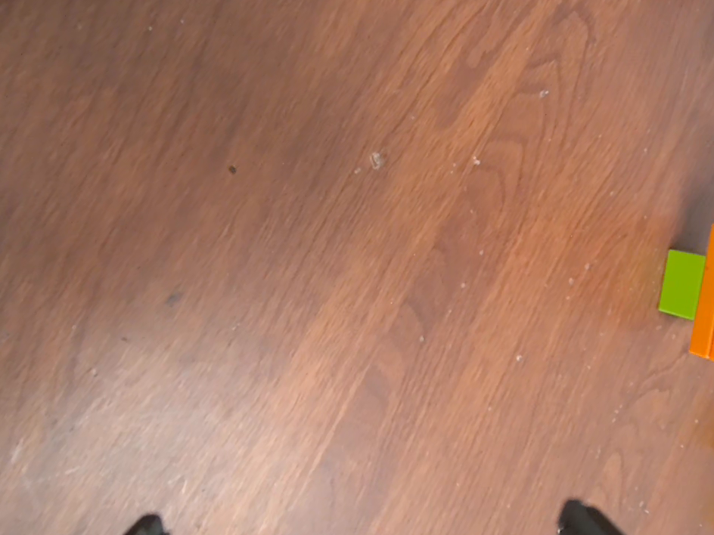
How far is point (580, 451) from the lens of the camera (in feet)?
0.86

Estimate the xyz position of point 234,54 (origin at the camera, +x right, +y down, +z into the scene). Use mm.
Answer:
(-36, -60, 150)

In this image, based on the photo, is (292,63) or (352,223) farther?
(352,223)

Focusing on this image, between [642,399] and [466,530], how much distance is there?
0.12 m

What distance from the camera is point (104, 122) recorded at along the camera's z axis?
0.454 ft

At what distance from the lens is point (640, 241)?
25.4 cm

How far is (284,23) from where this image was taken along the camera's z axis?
15.4 cm

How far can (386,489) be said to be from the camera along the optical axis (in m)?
0.21

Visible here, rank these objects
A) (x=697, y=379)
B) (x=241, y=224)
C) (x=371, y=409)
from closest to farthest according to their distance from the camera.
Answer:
(x=241, y=224) → (x=371, y=409) → (x=697, y=379)

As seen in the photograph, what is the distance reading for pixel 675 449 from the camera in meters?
0.30

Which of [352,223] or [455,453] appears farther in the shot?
[455,453]

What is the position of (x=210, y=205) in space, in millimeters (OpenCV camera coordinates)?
(-44, -18, 156)

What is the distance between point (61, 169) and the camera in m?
0.14

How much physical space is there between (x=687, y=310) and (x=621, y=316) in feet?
0.13

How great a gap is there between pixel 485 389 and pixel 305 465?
0.09m

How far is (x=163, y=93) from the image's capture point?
0.14 m

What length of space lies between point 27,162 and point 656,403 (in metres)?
0.31

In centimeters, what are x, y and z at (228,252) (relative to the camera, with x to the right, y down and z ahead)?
(-4.0, -0.5, 16.1)

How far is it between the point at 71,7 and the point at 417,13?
106mm

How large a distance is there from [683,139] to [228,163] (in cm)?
23.3

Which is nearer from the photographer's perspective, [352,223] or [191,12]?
[191,12]

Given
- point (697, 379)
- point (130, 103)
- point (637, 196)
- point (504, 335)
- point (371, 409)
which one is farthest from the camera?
point (697, 379)

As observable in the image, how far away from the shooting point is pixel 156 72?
5.57 inches
